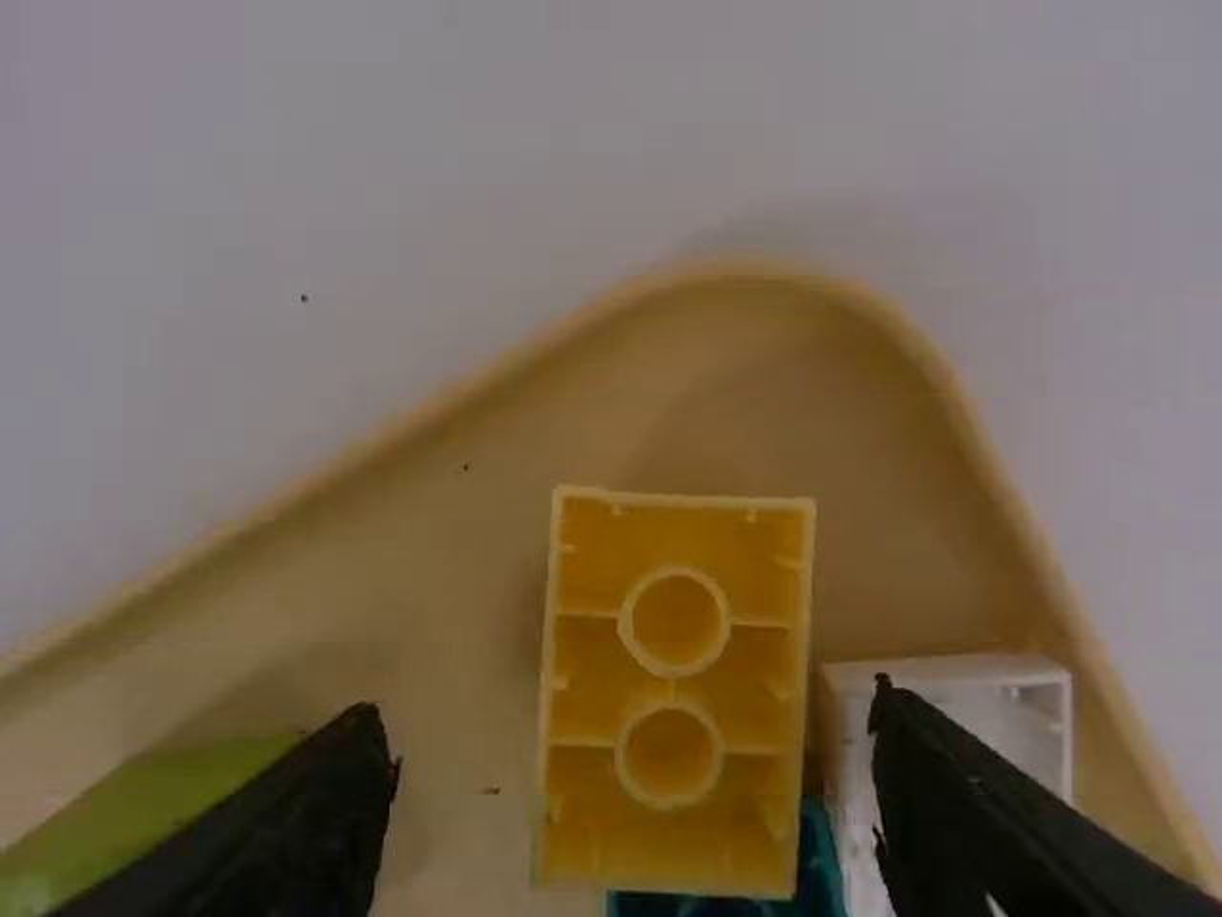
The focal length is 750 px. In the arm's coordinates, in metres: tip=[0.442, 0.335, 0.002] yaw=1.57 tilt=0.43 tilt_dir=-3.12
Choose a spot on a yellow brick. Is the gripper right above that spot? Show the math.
Yellow brick: at (674, 642)
Spot straight below the gripper: (631, 736)
Gap right in the image ≈ 0.006 m
Gap up in the image ≈ 0.012 m
Image right, in the arm's axes = (cos(yaw), sin(yaw)) = (cos(1.57), sin(1.57)) = (0.001, 1.000)
Image up, in the arm's axes = (-sin(yaw), cos(yaw)) = (-1.000, 0.001)
Move = gap right × image right + gap up × image up = 0.006 × (0.001, 1.000) + 0.012 × (-1.000, 0.001) = (-0.012, 0.006) m
New position = tip + move = (0.442, 0.335) + (-0.012, 0.006) = (0.430, 0.341) m
Distance to move = √((-0.012)² + 0.006²) = 0.013 m
Lined up (within 0.02 m)? 0.013 < 0.02, so yes
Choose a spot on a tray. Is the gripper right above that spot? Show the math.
Tray: at (955, 430)
Spot straight below the gripper: (631, 736)
Gap right in the image ≈ 0.049 m
Gap up in the image ≈ 0.039 m
Image right, in the arm's axes = (cos(yaw), sin(yaw)) = (cos(1.57), sin(1.57)) = (0.001, 1.000)
Image up, in the arm's axes = (-sin(yaw), cos(yaw)) = (-1.000, 0.001)
Move = gap right × image right + gap up × image up = 0.049 × (0.001, 1.000) + 0.039 × (-1.000, 0.001) = (-0.039, 0.049) m
New position = tip + move = (0.442, 0.335) + (-0.039, 0.049) = (0.403, 0.384) m
Distance to move = √((-0.039)² + 0.049²) = 0.063 m
Lined up (within 0.02 m)? 0.063 ≥ 0.02, so no
